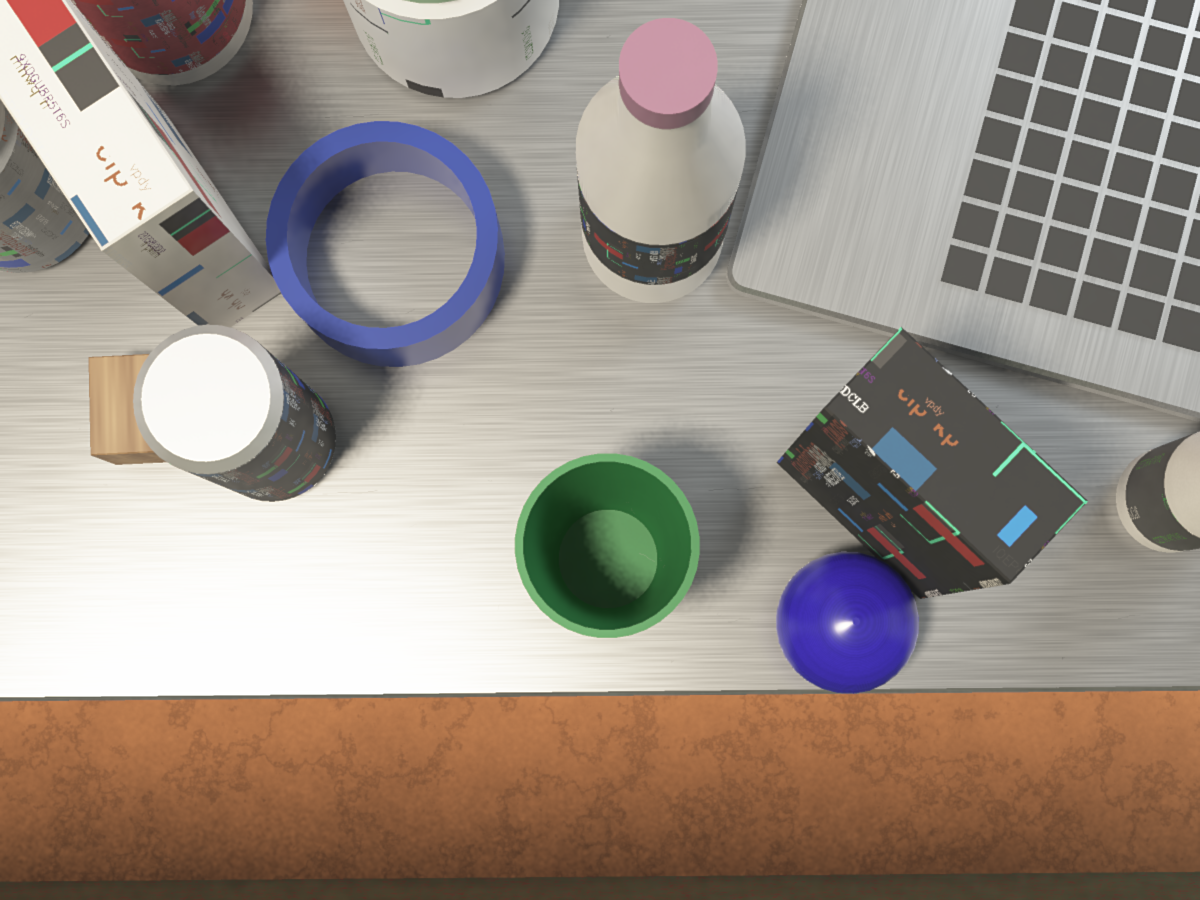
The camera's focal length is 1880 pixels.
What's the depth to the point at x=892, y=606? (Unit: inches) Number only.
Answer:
28.7
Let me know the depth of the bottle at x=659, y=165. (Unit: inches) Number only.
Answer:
24.5
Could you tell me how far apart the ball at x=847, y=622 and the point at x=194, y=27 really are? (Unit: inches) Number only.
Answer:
13.8
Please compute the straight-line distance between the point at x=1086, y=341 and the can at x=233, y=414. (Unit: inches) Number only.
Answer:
13.9
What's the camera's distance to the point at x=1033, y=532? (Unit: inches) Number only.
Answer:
23.8
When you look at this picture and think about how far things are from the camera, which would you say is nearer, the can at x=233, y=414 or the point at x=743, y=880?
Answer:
can at x=233, y=414
